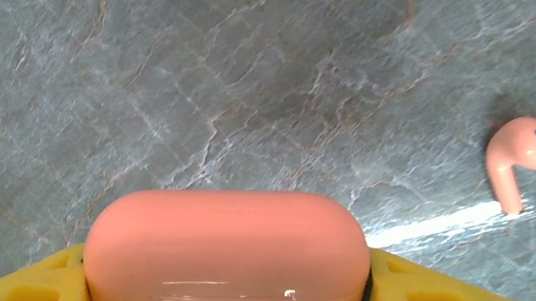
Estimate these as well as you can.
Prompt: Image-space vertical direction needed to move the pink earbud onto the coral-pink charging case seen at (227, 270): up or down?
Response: down

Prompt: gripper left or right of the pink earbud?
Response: left

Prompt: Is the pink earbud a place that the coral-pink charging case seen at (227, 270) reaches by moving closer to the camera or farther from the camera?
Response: farther

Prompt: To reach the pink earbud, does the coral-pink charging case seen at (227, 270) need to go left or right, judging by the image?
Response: right

